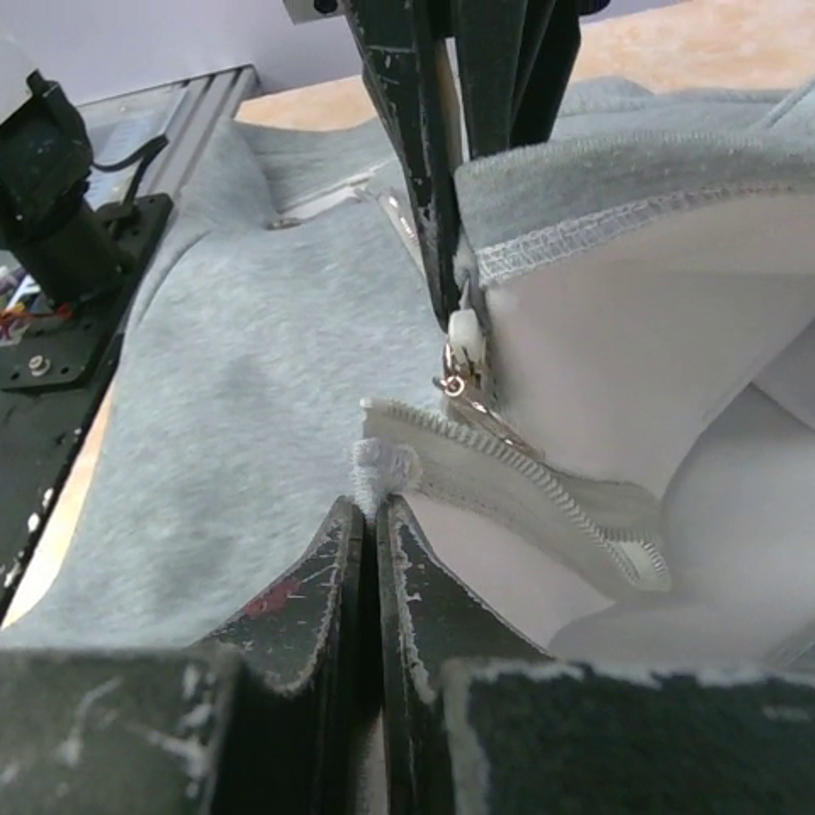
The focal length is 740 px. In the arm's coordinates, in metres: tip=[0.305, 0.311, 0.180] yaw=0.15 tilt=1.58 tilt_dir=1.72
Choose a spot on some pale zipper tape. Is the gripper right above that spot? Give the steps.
Pale zipper tape: pixel (396, 460)
Where the gripper would land: (374, 513)
Gap right in the image ≈ 0.007 m
Gap up in the image ≈ 0.006 m
Image right, in the arm's axes = (cos(yaw), sin(yaw)) = (cos(0.15), sin(0.15)) = (0.989, 0.149)
Image up, in the arm's axes = (-sin(yaw), cos(yaw)) = (-0.149, 0.989)
Move = gap right × image right + gap up × image up = 0.007 × (0.989, 0.149) + 0.006 × (-0.149, 0.989) = (0.006, 0.007) m
Goal = tip + move = (0.305, 0.311) + (0.006, 0.007) = (0.311, 0.318) m
Distance to move = √(0.006² + 0.007²) = 0.009 m
Lined up (within 0.02 m)? 0.009 < 0.02, so yes
